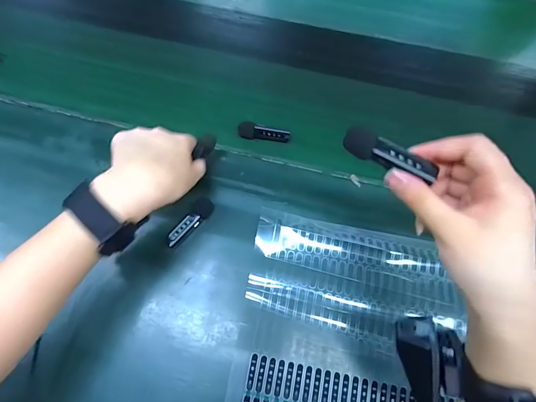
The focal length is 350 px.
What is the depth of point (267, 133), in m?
0.418
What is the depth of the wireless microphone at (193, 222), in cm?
37.3
